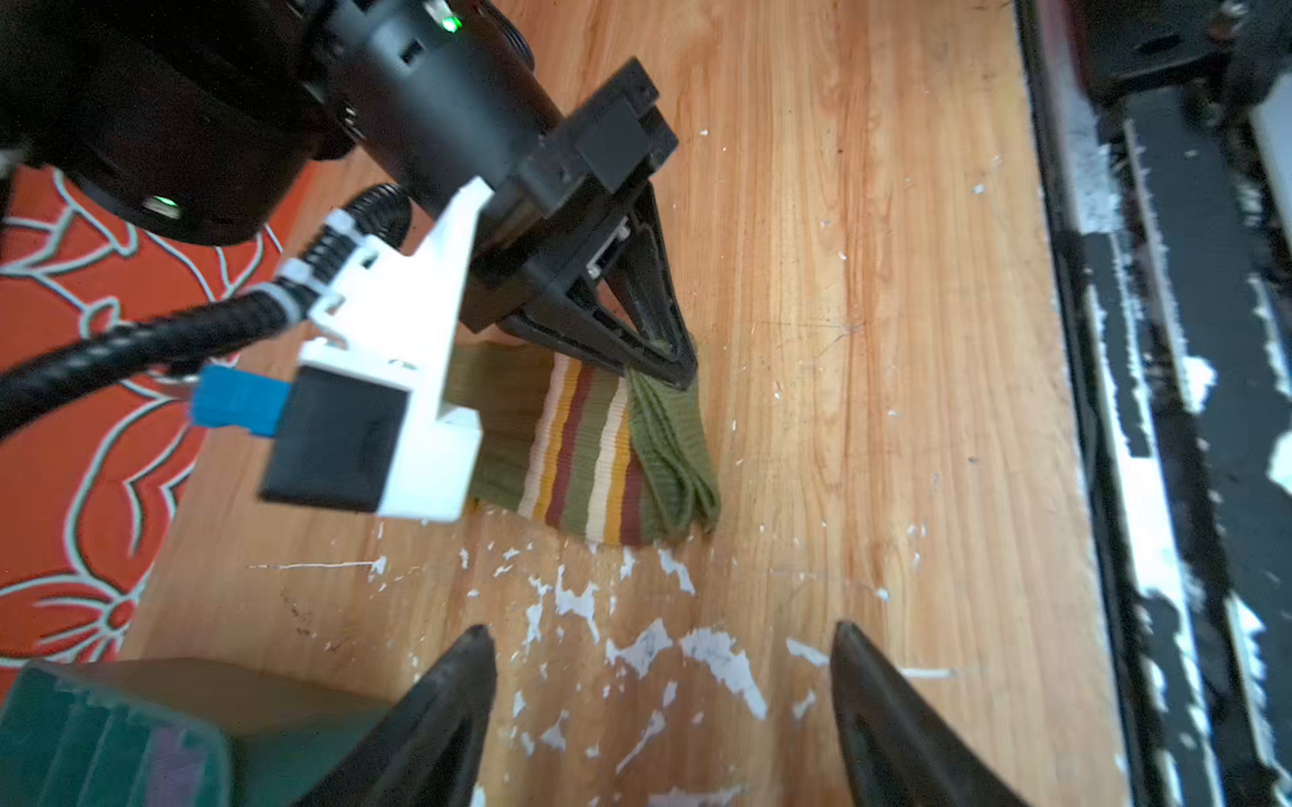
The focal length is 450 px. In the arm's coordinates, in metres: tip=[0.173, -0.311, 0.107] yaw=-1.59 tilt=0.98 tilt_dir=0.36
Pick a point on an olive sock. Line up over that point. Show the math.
Olive sock: at (594, 454)
Spot straight below the gripper: (774, 629)
Error right in the image ≈ -0.078 m
Error up in the image ≈ 0.073 m
Image right, in the arm's axes = (cos(yaw), sin(yaw)) = (cos(-1.59), sin(-1.59)) = (-0.019, -1.000)
Image up, in the arm's axes = (-sin(yaw), cos(yaw)) = (1.000, -0.019)
Move = error right * image right + error up * image up = -0.078 * (-0.019, -1.000) + 0.073 * (1.000, -0.019) = (0.074, 0.077) m
New position = tip + move = (0.173, -0.311) + (0.074, 0.077) = (0.247, -0.234) m
Distance to move = sqrt(0.074^2 + 0.077^2) = 0.107 m
Lined up before moving (within 0.02 m)? 0.107 >= 0.02, so no
